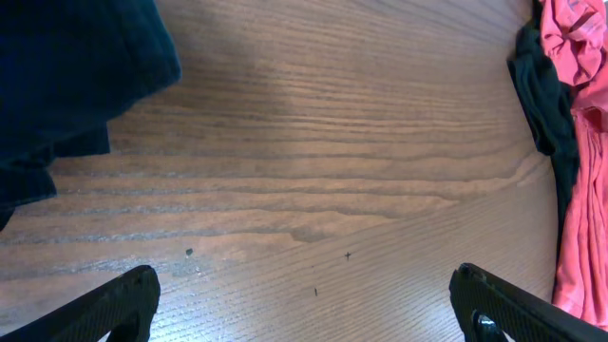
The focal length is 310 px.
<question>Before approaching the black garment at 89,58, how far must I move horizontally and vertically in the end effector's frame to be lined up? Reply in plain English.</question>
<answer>It's 0.05 meters left and 0.06 meters up.</answer>
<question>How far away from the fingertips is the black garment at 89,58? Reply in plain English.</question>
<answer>roughly 0.08 meters</answer>
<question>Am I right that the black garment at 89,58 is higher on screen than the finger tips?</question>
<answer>Yes.</answer>
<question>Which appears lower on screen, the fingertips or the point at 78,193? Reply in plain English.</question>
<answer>In the picture, the fingertips appear lower than the point at 78,193.</answer>
